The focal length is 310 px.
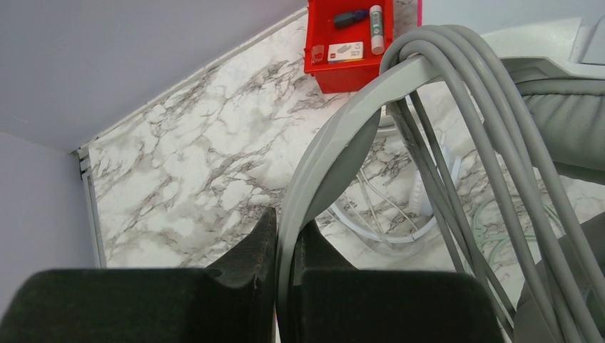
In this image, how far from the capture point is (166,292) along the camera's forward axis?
3.2cm

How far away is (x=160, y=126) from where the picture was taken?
580mm

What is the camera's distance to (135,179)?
22.11 inches

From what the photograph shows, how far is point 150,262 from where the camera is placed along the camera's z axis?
50.4 centimetres

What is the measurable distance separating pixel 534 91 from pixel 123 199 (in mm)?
614

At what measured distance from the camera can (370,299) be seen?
32 millimetres

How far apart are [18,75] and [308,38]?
44.9 cm

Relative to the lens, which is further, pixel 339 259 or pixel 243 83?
pixel 243 83

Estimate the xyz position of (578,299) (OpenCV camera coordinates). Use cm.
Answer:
(7.4, 3.4, 8.3)

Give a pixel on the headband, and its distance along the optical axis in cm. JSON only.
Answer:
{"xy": [335, 143], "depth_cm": 9.6}

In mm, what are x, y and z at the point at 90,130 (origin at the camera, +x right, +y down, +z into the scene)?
(-436, -91, 622)

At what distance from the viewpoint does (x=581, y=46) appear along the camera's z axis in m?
0.090

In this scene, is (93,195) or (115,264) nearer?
(115,264)

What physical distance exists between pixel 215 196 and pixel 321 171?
17.14 inches

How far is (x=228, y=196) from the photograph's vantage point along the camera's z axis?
0.497 metres

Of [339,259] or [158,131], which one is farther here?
[158,131]

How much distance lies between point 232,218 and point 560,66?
448 millimetres

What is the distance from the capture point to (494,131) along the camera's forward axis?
0.278 ft
